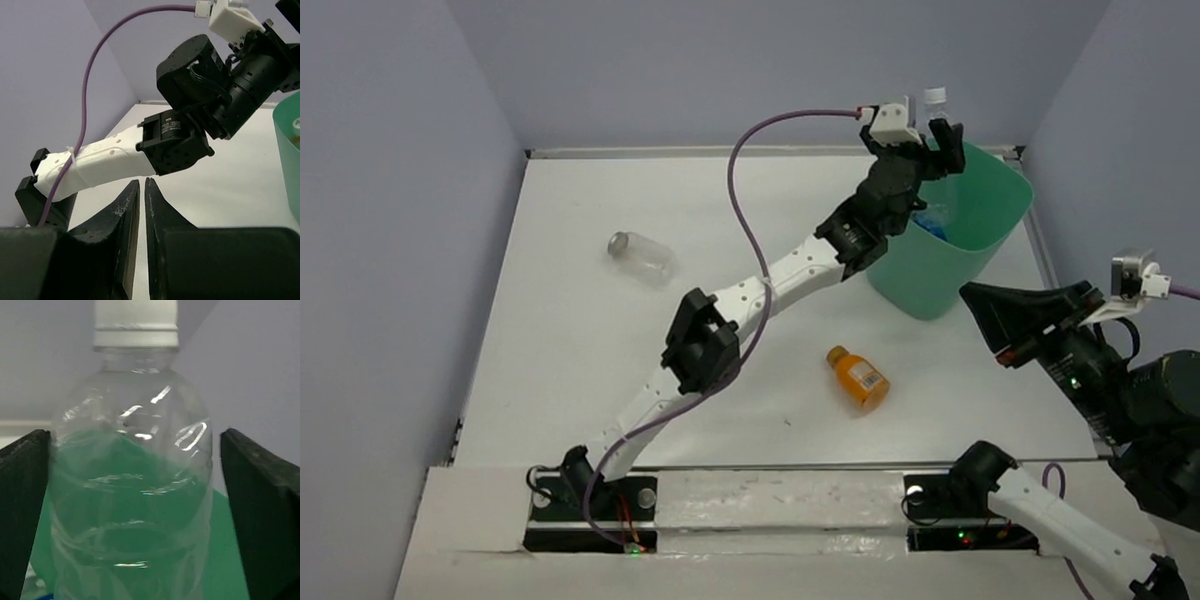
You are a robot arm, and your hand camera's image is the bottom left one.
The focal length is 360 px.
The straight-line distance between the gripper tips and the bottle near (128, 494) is 2.6 centimetres.
